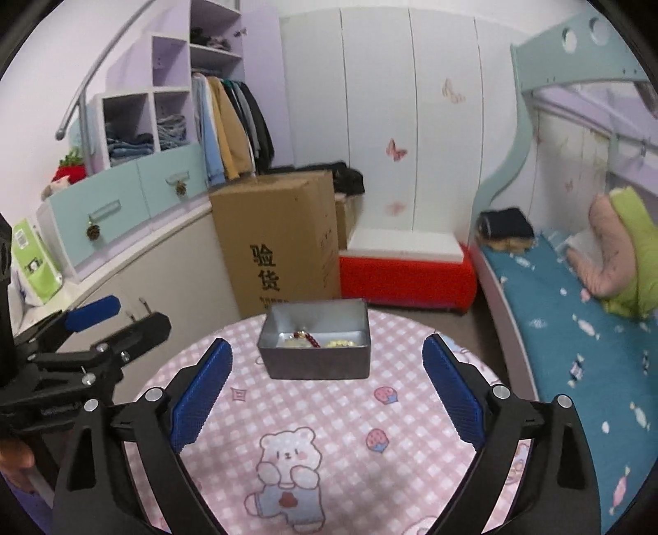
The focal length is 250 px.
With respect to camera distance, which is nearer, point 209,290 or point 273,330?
point 273,330

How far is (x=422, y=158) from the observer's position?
4.247 feet

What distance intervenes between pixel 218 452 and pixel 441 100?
165.1cm

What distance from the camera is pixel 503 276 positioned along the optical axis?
0.963 m

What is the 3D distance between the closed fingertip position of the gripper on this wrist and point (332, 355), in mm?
184

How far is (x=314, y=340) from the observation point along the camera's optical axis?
39.1cm

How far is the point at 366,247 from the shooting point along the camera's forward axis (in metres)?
1.373

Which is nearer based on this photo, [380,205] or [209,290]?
[209,290]

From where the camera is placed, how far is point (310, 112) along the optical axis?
1.303m

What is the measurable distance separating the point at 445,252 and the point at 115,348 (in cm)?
138.9

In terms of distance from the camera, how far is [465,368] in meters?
0.082

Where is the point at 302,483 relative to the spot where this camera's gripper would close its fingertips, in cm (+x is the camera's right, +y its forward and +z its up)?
(-2.5, 7.7, -19.1)

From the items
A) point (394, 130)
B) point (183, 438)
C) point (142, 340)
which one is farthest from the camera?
point (394, 130)

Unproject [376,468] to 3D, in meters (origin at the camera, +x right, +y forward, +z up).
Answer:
(0.057, 0.215, -0.213)

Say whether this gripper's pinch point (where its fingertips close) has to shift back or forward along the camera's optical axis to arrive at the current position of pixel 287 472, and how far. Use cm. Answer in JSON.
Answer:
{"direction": "forward", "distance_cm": 8.9}

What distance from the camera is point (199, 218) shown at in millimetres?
939

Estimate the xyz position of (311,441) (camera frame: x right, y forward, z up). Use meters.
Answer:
(-0.015, 0.254, -0.198)

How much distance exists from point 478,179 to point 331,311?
139.7cm

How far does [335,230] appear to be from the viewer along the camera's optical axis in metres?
1.206

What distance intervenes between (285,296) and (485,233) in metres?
1.099

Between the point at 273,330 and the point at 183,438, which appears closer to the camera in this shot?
the point at 183,438

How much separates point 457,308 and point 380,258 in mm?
557

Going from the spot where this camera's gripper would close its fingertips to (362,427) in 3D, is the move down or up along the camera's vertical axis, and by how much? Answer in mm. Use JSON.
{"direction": "down", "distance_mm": 147}

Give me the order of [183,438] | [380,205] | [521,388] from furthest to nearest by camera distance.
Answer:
[380,205]
[521,388]
[183,438]

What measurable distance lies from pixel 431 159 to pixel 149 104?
57.20 inches

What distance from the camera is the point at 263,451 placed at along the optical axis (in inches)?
9.52

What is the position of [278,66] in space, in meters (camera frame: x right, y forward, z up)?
(-0.272, 1.118, 1.231)
